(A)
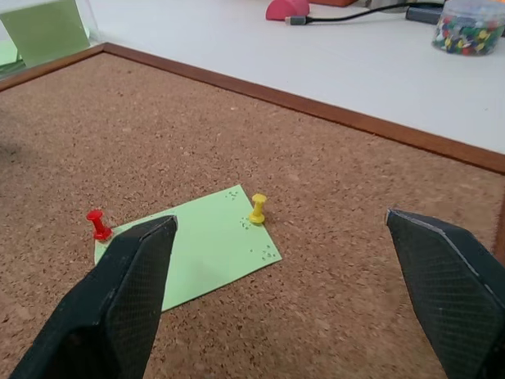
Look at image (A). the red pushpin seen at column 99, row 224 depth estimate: 0.142 metres
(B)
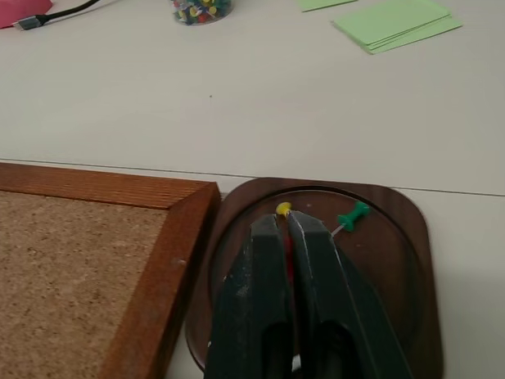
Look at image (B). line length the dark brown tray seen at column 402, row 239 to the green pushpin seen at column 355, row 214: 0.021 metres
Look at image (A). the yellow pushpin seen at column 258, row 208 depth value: 0.148 metres
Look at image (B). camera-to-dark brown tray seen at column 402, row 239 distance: 0.130 metres
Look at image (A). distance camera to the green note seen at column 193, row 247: 0.143 metres
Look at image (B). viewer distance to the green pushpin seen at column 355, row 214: 0.138 metres
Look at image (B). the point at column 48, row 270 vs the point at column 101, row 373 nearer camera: the point at column 101, row 373
